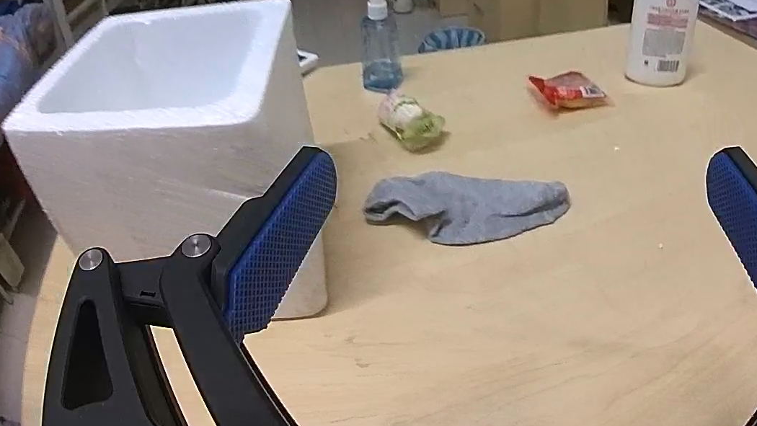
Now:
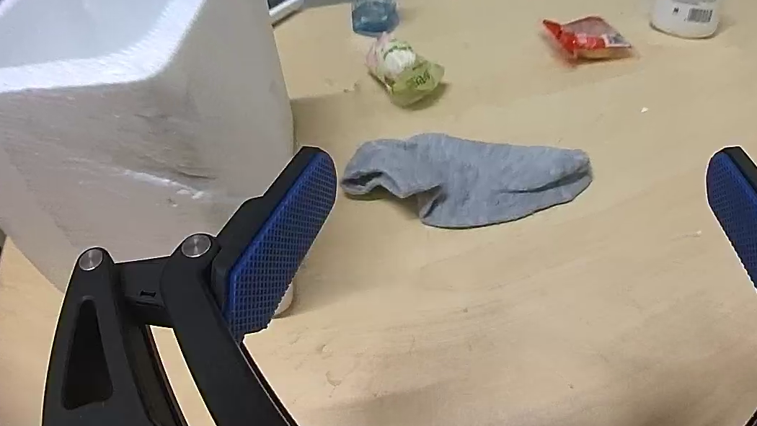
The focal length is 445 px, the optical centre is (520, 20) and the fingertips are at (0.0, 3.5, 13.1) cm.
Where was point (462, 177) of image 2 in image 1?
[463, 205]
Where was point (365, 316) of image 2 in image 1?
[386, 314]
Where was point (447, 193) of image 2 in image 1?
[451, 218]
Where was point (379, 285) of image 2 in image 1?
[397, 290]
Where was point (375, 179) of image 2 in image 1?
[392, 207]
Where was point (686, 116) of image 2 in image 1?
[654, 153]
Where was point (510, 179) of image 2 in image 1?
[502, 206]
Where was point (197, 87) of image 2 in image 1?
[275, 130]
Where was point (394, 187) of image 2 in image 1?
[408, 212]
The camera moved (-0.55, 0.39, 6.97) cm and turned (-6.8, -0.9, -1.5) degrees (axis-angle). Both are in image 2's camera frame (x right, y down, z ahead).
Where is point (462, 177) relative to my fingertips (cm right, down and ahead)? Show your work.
Match in image 1: (463, 205)
Lens distortion: too large to triangulate
Depth ≈ 27.3 cm
Right of the camera ≈ -3.7 cm
Down from the camera ≈ 10.1 cm
From the fingertips = (right, down, depth) - fingertips = (-3.7, 10.1, 27.3) - (0.0, 3.5, 13.1) = (-3.7, 6.6, 14.2) cm
Is that point where the fingertips would close? no
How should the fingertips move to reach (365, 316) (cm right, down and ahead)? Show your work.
Match in image 1: (386, 314)
Lens distortion: large, but it has little effect on this depth
Without the rotation = (386, 314) rotated by (6.8, 0.9, 1.5) degrees = (396, 239)
Parallax in y = 239 - 316 = -77 px
Pixels from centre = 239 - 20 = 219 px
Depth = (focal length · move down - pixels from centre · move ahead) / parallax = (445 · 0.39 - 219 · 6.97) / (-77) = (173.55 - 1526.43) / (-77) = -1352.88 / (-77) = 17.6 cm
Right of the camera ≈ -7.8 cm
Down from the camera ≈ 14.7 cm
From the fingertips = (right, down, depth) - fingertips = (-7.8, 14.7, 17.6) - (0.0, 3.5, 13.1) = (-7.8, 11.2, 4.5) cm
Is that point where the fingertips would close? no
